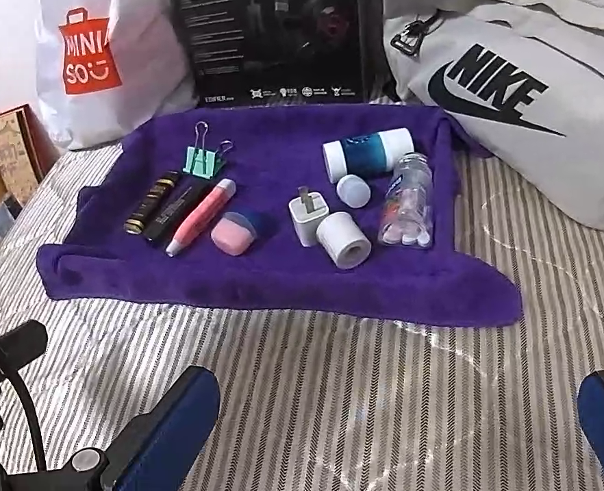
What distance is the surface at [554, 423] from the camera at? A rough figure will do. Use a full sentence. The distance between the lens and the surface at [554, 423] is 20 cm.
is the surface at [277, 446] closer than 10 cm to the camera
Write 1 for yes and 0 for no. 0
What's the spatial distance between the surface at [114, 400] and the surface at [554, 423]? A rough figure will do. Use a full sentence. Taking depth into account, the surface at [114, 400] and the surface at [554, 423] are 30 cm apart.
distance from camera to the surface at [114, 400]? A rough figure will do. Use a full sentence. In this image, the depth of the surface at [114, 400] is roughly 28 cm.
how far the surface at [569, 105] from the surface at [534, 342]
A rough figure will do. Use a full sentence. The vector from the surface at [569, 105] to the surface at [534, 342] has a length of 17 cm.
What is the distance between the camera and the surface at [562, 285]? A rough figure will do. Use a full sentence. The surface at [562, 285] appears at a camera distance of 26 cm.
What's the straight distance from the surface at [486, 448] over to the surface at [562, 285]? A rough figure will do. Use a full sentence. The real-world distance between the surface at [486, 448] and the surface at [562, 285] is approximately 14 cm.
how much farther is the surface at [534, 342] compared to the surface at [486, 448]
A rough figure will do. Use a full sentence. The surface at [534, 342] sits deeper in the scene than the surface at [486, 448], by 3 cm.
